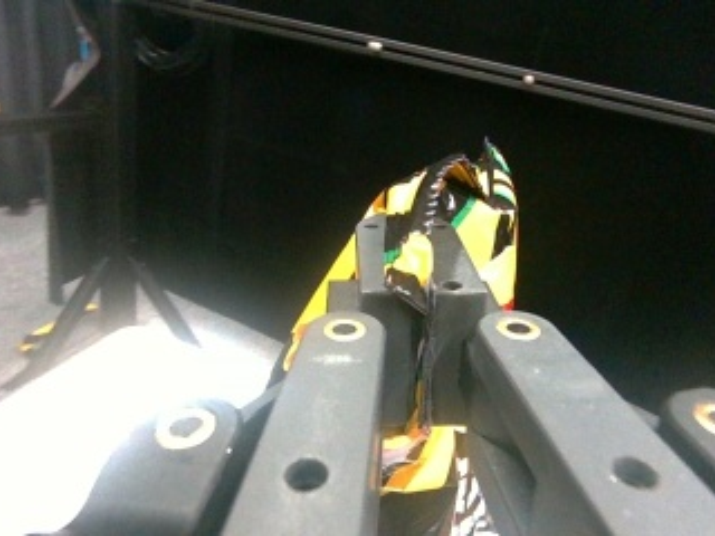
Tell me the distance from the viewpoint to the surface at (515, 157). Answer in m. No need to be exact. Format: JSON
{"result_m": 1.04}
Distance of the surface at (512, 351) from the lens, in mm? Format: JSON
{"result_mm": 71}
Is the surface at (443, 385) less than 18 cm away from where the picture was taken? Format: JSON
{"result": true}
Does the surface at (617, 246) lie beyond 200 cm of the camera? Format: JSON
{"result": false}
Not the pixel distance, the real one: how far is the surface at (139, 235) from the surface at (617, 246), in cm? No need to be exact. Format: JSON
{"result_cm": 137}
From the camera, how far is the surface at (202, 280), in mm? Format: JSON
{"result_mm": 1540}
